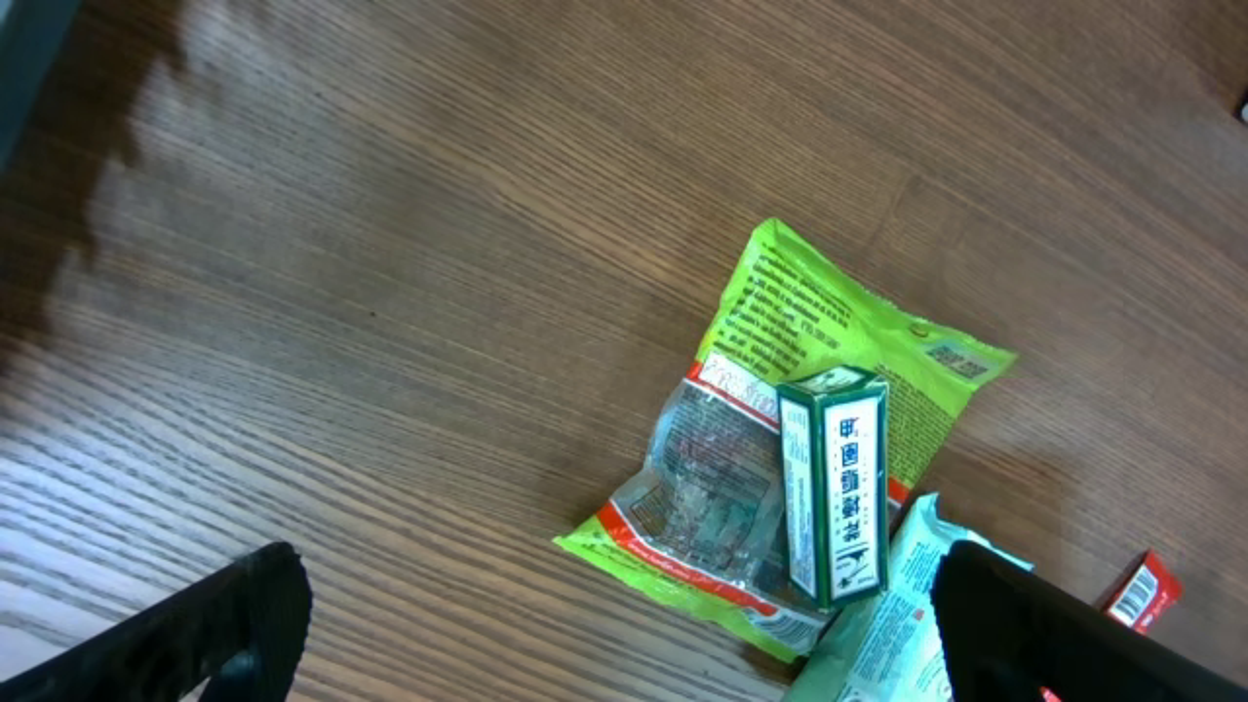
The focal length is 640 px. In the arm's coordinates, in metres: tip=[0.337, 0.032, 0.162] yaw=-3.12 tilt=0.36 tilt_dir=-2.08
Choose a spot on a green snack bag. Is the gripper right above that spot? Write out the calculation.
Green snack bag: at (687, 535)
Spot straight below the gripper: (543, 373)
Gap right in the image ≈ 0.055 m
Gap up in the image ≈ -0.061 m
Image right, in the arm's axes = (cos(yaw), sin(yaw)) = (cos(-3.12), sin(-3.12)) = (-1.000, -0.022)
Image up, in the arm's axes = (-sin(yaw), cos(yaw)) = (0.022, -1.000)
Move = gap right × image right + gap up × image up = 0.055 × (-1.000, -0.022) + (-0.061) × (0.022, -1.000) = (-0.056, 0.060) m
Target = tip + move = (0.337, 0.032) + (-0.056, 0.060) = (0.281, 0.092) m
Distance to move = √((-0.056)² + 0.060²) = 0.082 m
Lined up (within 0.02 m)? 0.082 ≥ 0.02, so no
